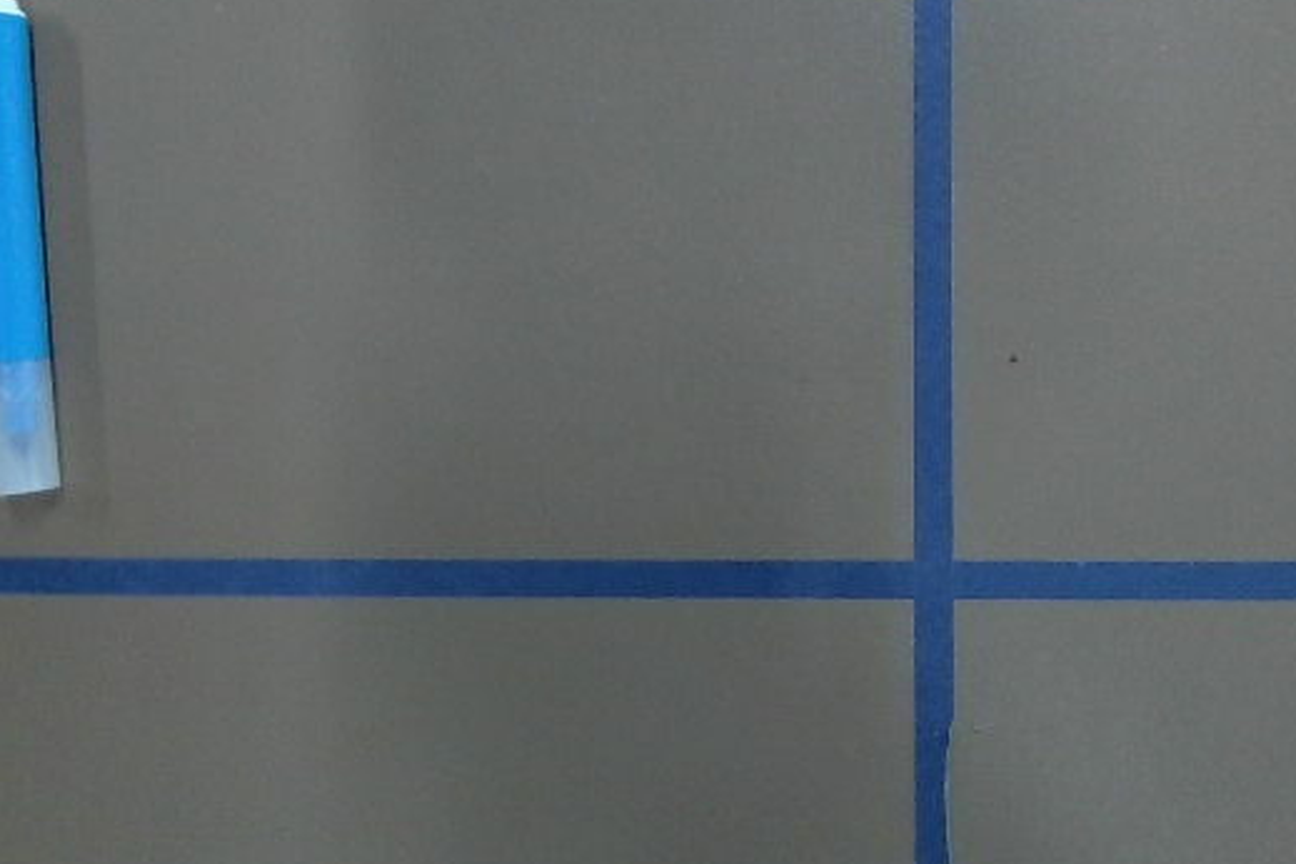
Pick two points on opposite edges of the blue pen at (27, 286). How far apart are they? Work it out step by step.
Physical size ≈ 12.7 cm
Endpoints: (27, 18), (27, 495)
Apparent size = 495 − 18 = 477 px
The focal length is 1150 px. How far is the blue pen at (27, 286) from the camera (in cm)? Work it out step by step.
Distance = focal length × physical size / apparent size = 1150 × 12.7 / 477 = 30.6 cm
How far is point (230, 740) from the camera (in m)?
0.306
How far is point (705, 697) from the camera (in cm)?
30.1
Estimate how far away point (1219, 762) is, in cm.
29.5
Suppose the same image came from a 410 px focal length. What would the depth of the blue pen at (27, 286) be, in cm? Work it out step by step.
Distance = focal length × physical size / apparent size = 410 × 12.7 / 477 = 10.9 cm
